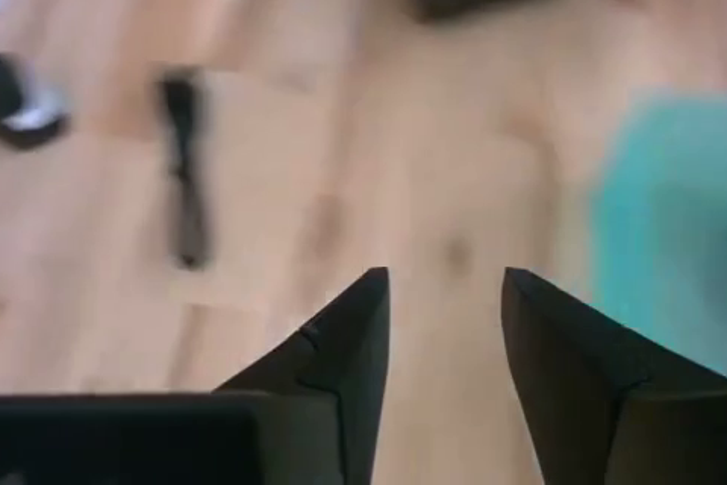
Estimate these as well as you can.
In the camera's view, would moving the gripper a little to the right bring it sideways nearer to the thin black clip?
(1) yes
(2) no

2

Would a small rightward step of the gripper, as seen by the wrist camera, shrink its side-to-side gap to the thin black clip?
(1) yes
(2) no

2

